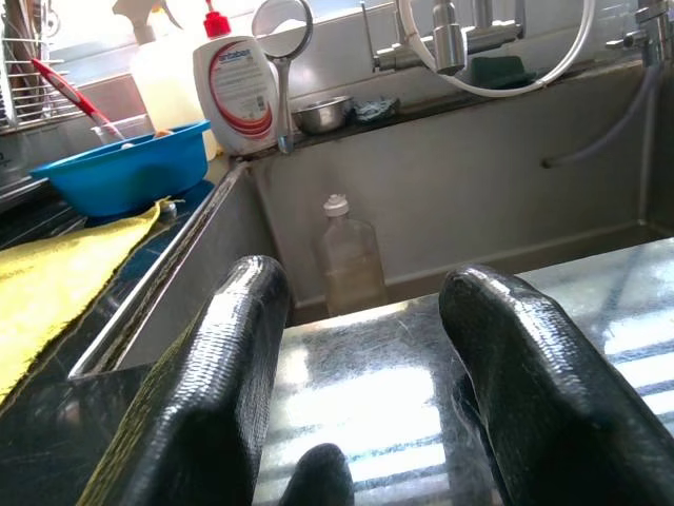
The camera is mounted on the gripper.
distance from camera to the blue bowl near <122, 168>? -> approximately 37.0 cm
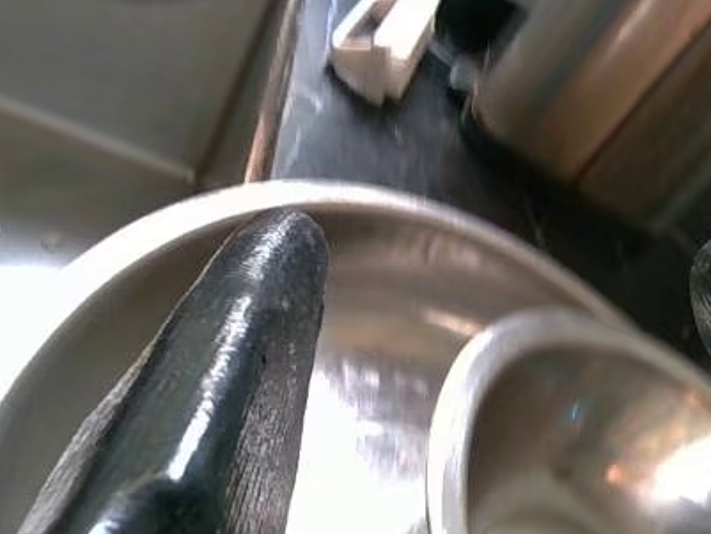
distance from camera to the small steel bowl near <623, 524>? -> approximately 17.6 cm
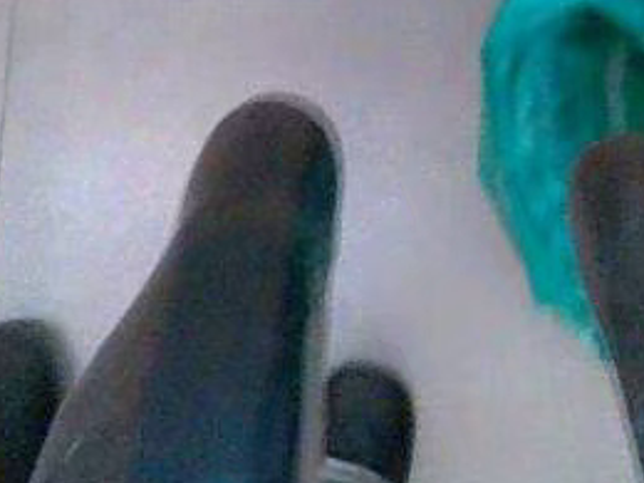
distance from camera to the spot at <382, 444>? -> approximately 61.2 cm
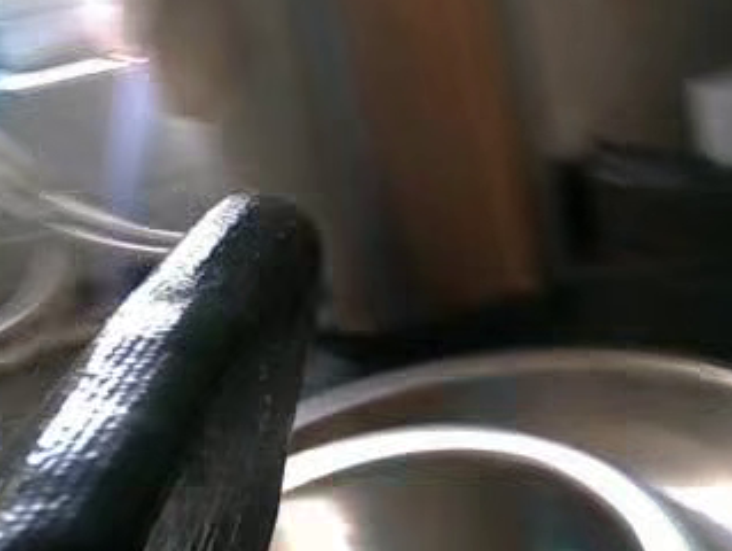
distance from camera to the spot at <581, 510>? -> approximately 19.5 cm
